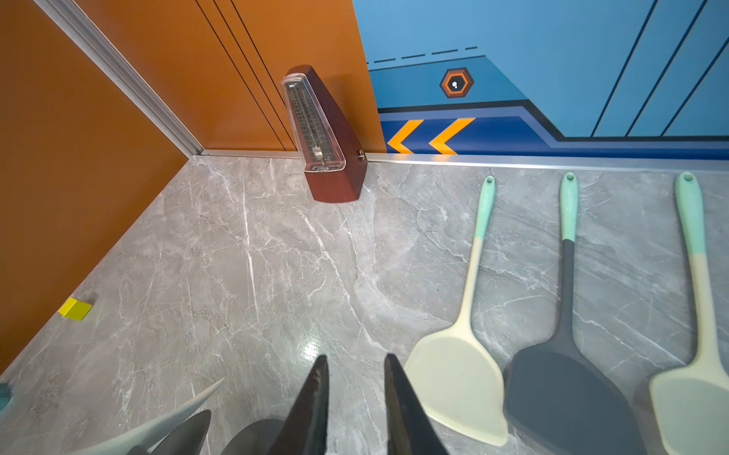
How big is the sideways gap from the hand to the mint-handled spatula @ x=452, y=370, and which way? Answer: Right by 9.9 centimeters.
